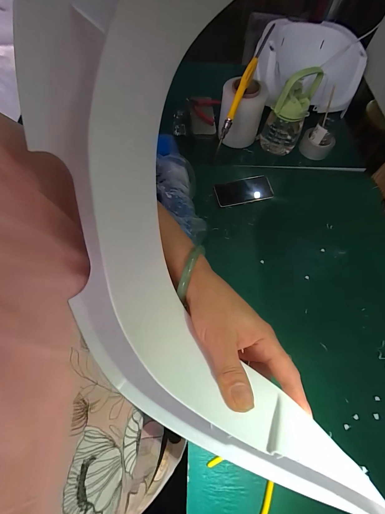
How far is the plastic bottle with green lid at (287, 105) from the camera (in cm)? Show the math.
Edge pixels: (311, 66), (272, 154)
Physical size parallel to the image plane ≈ 27.8 cm
Apparent size = √((311 − 272)² + (154 − 66)²) = 96 px
Focal length ≈ 250 px
Depth = focal length × physical size / apparent size = 250 × 27.8 / 96 = 72.4 cm
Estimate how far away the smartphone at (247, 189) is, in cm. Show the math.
Edge pixels: (215, 196), (270, 185)
Physical size parallel to the image plane ≈ 16.4 cm
Apparent size = √((270 − 215)² + (196 − 185)²) = 56 px
Depth = focal length × physical size / apparent size = 250 × 16.4 / 56 = 73.2 cm
